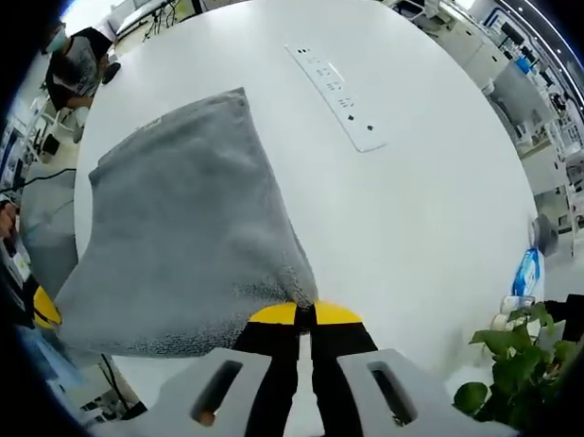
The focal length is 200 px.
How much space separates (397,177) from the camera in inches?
9.98

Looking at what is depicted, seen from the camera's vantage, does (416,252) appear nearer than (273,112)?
Yes

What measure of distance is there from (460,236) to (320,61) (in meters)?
0.403

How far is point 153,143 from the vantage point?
248 millimetres

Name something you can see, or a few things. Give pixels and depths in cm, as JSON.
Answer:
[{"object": "white table", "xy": [413, 210], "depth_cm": 24.6}, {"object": "gray towel", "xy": [191, 234], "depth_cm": 23.9}]

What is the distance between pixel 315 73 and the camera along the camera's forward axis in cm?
28.4

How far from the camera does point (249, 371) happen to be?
52 mm

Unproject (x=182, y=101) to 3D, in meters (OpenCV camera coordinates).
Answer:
(-0.195, -0.204, 0.269)

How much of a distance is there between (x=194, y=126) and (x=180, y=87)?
132 mm

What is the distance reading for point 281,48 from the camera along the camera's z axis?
0.976ft

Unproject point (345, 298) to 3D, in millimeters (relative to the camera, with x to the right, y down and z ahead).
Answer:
(65, 99, 226)

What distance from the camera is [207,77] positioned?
11.00 inches

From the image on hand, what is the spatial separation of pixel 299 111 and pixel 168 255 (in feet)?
0.903

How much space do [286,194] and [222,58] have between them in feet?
1.073

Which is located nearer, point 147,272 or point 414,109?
point 147,272

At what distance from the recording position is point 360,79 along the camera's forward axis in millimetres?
286

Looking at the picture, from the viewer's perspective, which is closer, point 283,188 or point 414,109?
point 283,188

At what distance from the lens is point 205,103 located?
0.259 m
